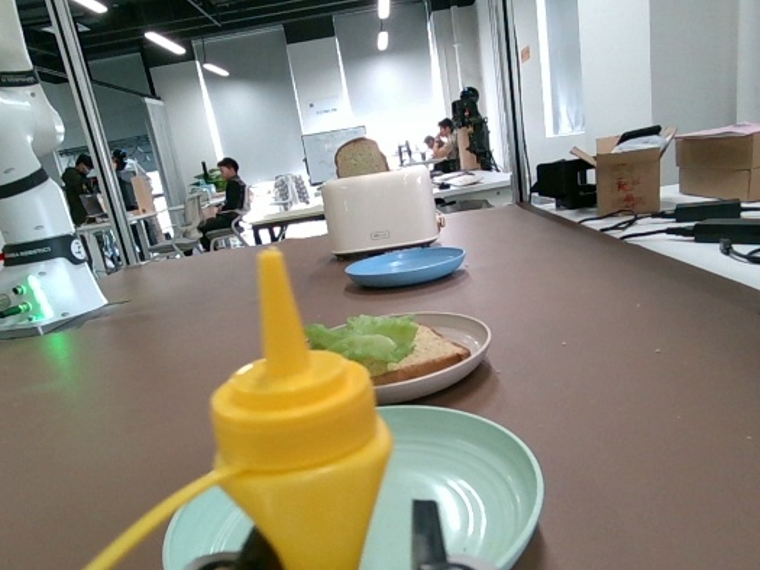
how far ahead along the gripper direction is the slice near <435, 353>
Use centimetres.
about 33.1 centimetres
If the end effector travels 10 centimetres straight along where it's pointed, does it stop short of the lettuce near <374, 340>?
yes
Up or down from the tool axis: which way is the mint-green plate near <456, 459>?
down
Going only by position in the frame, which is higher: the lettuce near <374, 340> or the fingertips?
the lettuce near <374, 340>
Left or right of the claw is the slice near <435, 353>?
right
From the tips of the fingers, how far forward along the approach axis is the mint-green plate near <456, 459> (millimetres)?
about 179 millimetres
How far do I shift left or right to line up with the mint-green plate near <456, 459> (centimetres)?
right: 5.3 centimetres
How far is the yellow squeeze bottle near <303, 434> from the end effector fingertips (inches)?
about 2.6 inches
